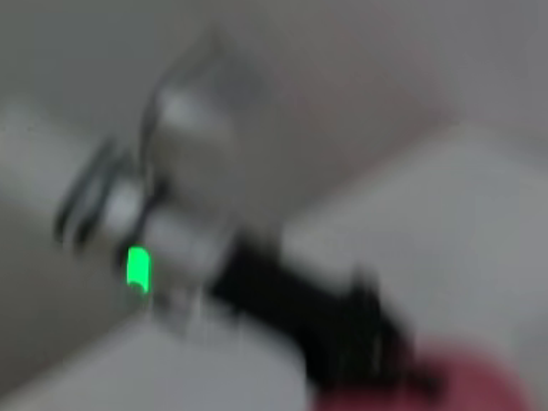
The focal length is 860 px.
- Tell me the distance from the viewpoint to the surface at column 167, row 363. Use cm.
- ~79.2 centimeters
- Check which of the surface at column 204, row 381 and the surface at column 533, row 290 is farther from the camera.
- The surface at column 204, row 381
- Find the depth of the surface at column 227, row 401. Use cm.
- ~69.6 centimeters
